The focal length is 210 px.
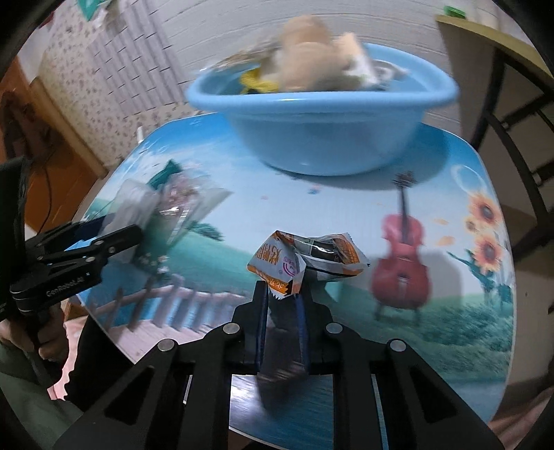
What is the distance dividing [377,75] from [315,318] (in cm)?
16.3

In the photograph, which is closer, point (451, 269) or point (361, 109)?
point (361, 109)

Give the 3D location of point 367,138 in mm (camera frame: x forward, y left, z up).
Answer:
(126, -61, 65)

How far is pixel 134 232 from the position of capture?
6.36 inches

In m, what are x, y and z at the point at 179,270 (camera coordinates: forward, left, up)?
(0.161, 0.082, -0.031)

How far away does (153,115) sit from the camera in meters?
0.865

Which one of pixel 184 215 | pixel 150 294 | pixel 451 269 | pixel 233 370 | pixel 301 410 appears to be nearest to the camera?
pixel 233 370

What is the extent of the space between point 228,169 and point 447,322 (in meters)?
0.242

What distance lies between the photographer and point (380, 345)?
6.9cm

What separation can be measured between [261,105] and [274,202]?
0.095m

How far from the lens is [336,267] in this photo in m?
0.116

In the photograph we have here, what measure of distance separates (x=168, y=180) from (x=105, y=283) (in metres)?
0.140

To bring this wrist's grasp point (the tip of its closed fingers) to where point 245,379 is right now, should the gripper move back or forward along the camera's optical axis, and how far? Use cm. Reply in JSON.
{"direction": "back", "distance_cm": 2.0}

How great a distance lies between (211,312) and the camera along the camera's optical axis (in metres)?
0.138

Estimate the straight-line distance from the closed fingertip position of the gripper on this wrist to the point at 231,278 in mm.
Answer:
41

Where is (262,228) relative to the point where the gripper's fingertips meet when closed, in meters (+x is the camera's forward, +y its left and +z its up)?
(0.038, 0.014, 0.041)

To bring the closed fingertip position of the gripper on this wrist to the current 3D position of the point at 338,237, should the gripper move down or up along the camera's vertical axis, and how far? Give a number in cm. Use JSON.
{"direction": "up", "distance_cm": 3.4}

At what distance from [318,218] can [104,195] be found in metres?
0.361

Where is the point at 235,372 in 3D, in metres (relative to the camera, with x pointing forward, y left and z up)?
(0.066, 0.016, -0.052)

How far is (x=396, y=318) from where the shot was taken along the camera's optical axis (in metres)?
0.112

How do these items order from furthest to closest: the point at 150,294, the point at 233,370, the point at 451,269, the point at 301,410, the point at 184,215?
the point at 184,215 → the point at 150,294 → the point at 451,269 → the point at 301,410 → the point at 233,370

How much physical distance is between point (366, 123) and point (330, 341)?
122 mm

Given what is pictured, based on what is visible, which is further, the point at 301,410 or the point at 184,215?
the point at 184,215

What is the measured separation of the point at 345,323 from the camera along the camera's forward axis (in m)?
0.119

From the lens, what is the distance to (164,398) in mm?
43

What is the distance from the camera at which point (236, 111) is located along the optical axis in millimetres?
102

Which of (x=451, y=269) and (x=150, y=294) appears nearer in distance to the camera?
(x=451, y=269)
